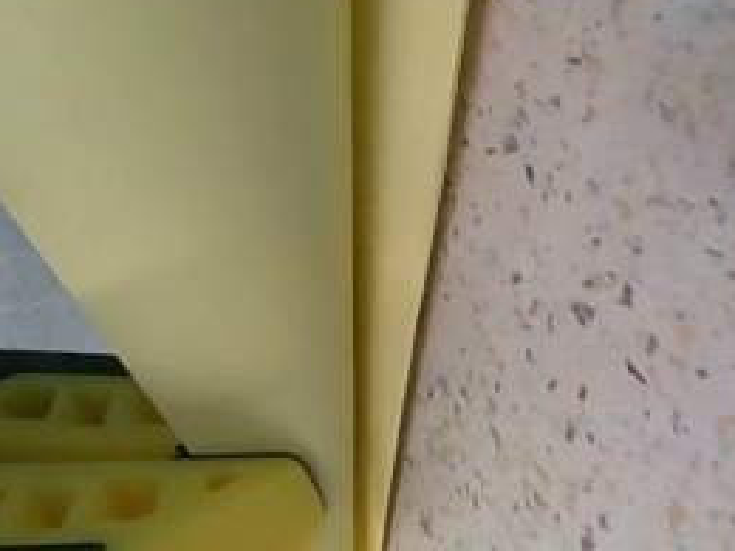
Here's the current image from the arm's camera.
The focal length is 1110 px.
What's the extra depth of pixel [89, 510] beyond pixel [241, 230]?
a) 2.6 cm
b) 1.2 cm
a) 2.6 cm

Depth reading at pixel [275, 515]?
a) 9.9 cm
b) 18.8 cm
b) 18.8 cm

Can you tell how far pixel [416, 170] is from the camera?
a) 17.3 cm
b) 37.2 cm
a) 17.3 cm

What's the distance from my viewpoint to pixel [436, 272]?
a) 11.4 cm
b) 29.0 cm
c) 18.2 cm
c) 18.2 cm

